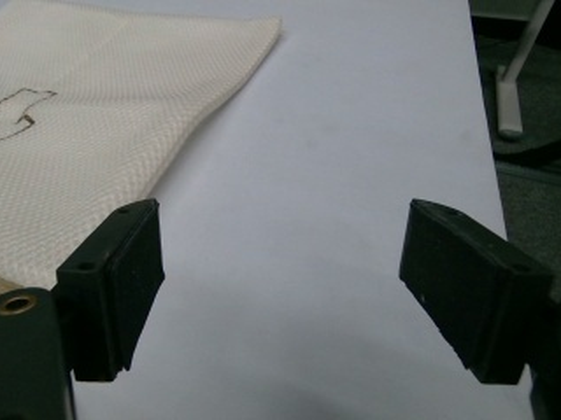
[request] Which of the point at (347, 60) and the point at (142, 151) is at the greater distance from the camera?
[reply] The point at (347, 60).
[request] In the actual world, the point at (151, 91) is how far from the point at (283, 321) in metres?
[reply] 0.198 m.
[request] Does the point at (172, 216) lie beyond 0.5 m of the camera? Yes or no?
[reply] No.
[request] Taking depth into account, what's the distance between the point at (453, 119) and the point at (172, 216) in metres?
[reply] 0.182 m.
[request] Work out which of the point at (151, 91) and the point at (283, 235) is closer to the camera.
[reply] The point at (283, 235).
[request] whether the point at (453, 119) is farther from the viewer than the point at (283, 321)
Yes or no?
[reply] Yes.
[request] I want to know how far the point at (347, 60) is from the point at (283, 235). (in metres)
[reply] 0.182 m.
